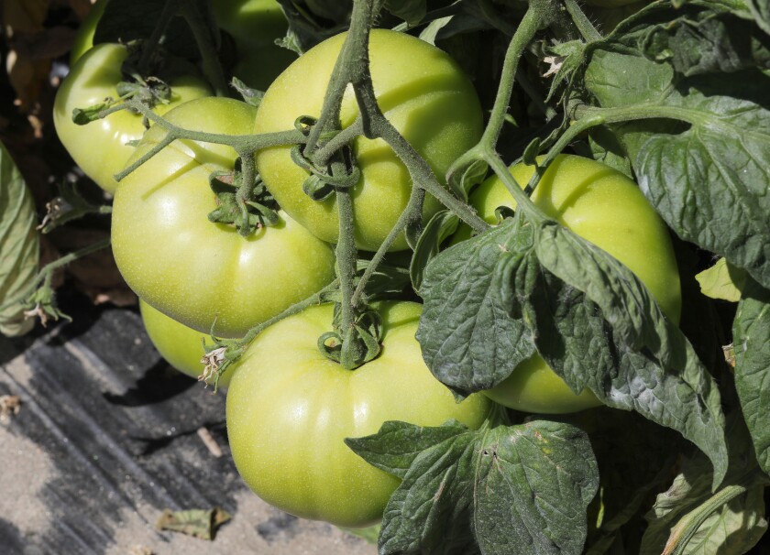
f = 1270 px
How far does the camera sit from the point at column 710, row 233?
13.9 in
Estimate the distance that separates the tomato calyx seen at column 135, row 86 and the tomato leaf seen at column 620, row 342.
8.6 in
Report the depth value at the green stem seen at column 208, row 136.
15.8 in
